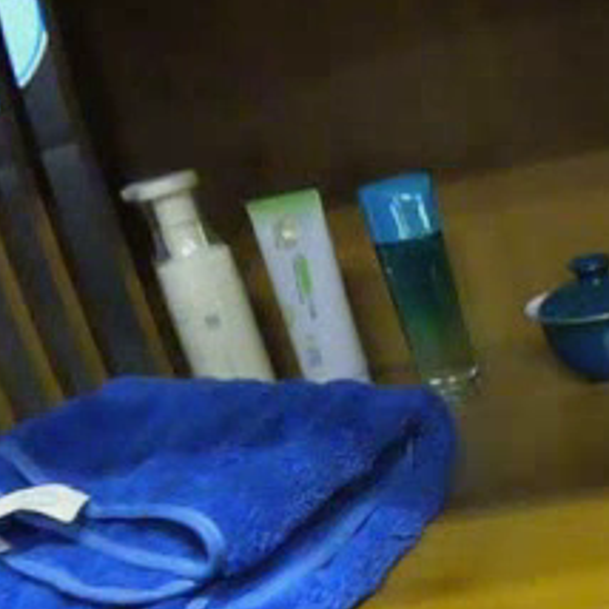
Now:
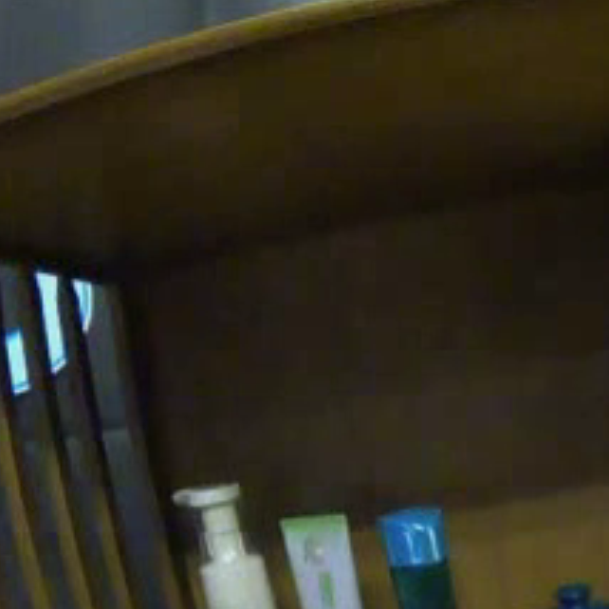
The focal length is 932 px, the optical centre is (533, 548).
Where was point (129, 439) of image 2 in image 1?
[76, 152]
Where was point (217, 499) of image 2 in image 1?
[170, 189]
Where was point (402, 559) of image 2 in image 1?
[389, 234]
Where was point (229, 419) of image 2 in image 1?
[185, 111]
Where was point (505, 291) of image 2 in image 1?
out of view
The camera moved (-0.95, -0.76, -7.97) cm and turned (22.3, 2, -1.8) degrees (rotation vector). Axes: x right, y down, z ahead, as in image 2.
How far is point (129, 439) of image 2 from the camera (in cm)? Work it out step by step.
Match in image 1: (76, 152)
Lens distortion: too large to triangulate
Depth by eye ≈ 61.4 cm
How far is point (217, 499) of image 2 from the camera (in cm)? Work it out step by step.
Match in image 1: (170, 189)
Lens distortion: too large to triangulate
Depth by eye ≈ 55.3 cm
